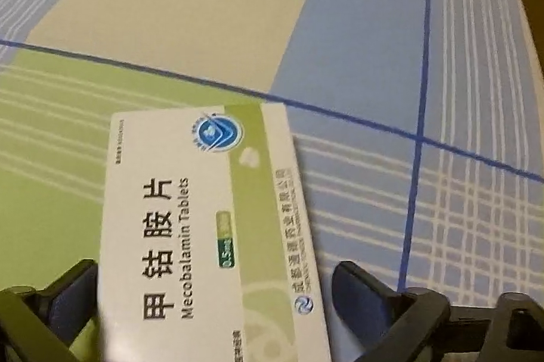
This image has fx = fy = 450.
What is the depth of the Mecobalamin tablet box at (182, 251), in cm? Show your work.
Physical size: about 6.2 cm
Edge pixels: (99, 257), (304, 243)
Size in the image = sqrt((304 - 99)^2 + (257 - 243)^2) = 205 px
Depth = focal length * physical size / size in the image = 450 * 6.2 / 205 = 13.6 cm
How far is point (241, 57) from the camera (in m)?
0.23
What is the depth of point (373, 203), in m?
0.18
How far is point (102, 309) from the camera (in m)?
0.12
